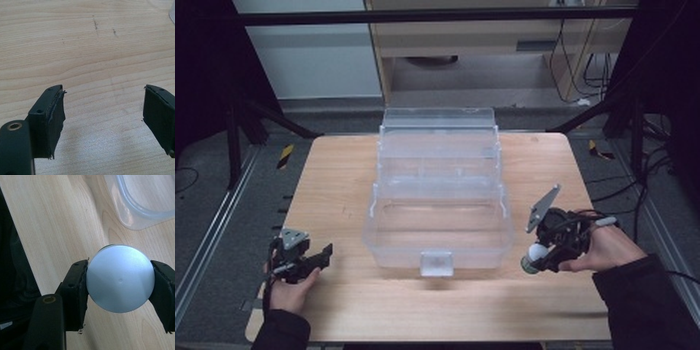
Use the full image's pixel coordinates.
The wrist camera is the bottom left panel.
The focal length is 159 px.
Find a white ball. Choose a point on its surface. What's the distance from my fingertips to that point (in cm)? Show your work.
Where the fingertips would meet: at (117, 271), depth ~ 11.2 cm
White ball: at (119, 278), depth ~ 8.7 cm
Ahead = object depth - fingertip depth = 8.7 - 11.2 = -2.5 cm
Right of the fingertips ~ -0.1 cm
Down from the fingertips ~ 0.2 cm
Distance = sqrt(ahead**2 + right**2 + down**2) = sqrt((-2.5)**2 + (-0.1)**2 + 0.2**2) = 2.5 cm
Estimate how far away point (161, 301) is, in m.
0.082
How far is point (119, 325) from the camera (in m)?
0.243
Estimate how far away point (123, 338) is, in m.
0.243
